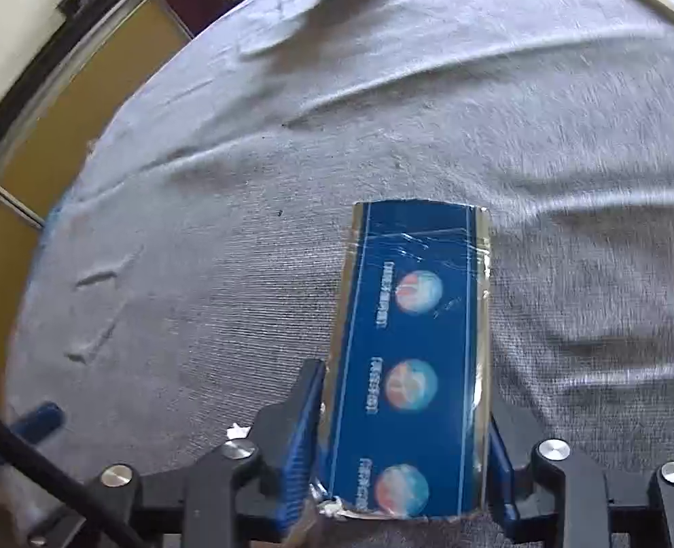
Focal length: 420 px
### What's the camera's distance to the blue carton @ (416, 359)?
About 0.094 metres from the camera.

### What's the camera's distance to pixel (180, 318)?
About 0.224 metres from the camera.

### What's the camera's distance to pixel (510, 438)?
About 0.081 metres from the camera.

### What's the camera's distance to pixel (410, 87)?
About 0.216 metres from the camera.

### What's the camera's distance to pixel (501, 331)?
About 0.132 metres from the camera.

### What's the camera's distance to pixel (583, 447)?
About 0.101 metres from the camera.

